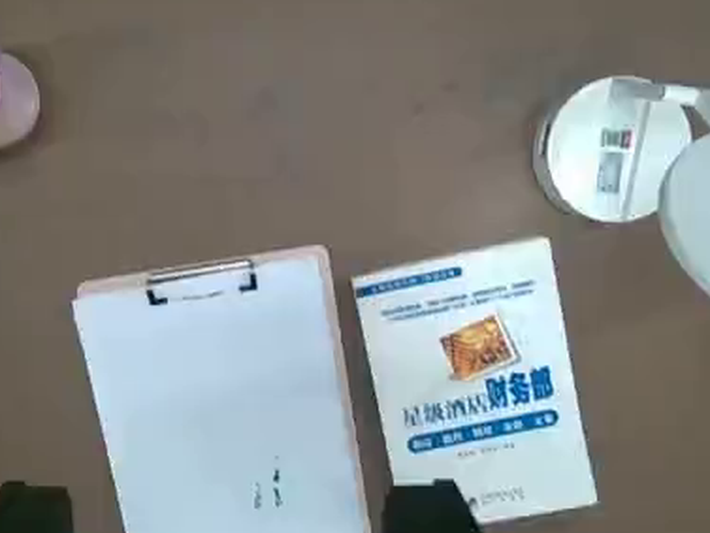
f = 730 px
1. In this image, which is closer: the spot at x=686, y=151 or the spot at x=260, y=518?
The spot at x=686, y=151 is the nearer one.
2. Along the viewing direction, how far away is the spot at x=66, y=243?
Looks like 614 millimeters.
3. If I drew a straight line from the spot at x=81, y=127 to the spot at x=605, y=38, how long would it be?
Around 447 millimeters.
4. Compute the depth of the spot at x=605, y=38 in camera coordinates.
Roughly 630 millimeters from the viewpoint.
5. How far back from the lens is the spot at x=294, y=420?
644 millimeters or so.
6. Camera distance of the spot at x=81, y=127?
I'd say 602 millimeters.
